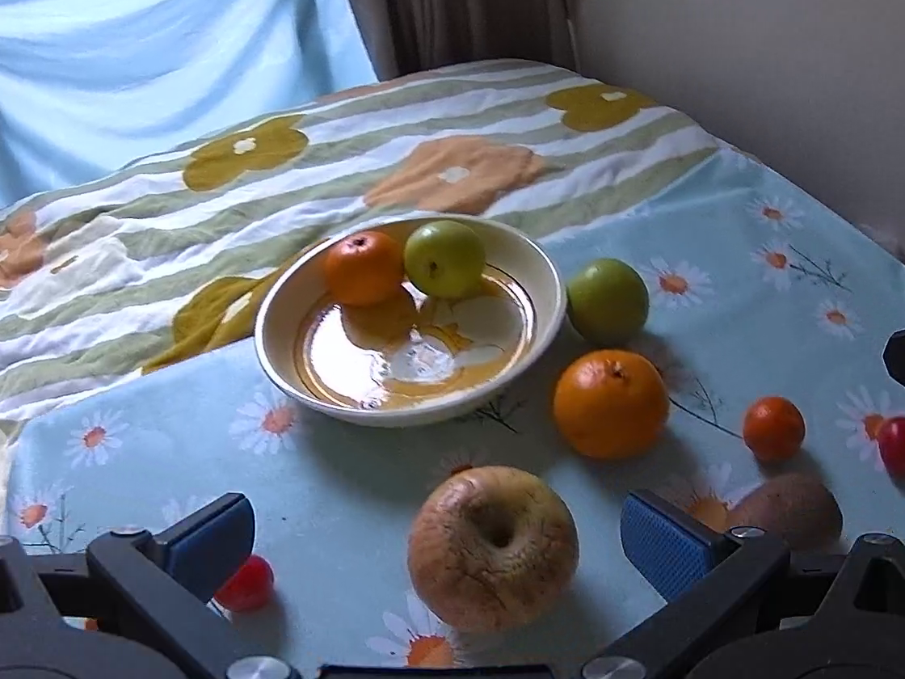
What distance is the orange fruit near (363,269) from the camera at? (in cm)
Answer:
From where the picture was taken, the orange fruit near (363,269) is about 40.2 centimetres away.
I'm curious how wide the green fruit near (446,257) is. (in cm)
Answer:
The width across the green fruit near (446,257) works out to 5.5 centimetres.
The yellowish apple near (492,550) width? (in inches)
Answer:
The yellowish apple near (492,550) is roughly 2.8 inches across.
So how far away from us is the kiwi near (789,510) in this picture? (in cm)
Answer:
The range from the camera to the kiwi near (789,510) is 23.7 centimetres.
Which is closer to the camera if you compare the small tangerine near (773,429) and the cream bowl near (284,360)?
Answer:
Between the small tangerine near (773,429) and the cream bowl near (284,360), the lens is nearest to the small tangerine.
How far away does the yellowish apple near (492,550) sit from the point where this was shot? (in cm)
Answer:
From the lens, the yellowish apple near (492,550) is about 22.9 centimetres away.
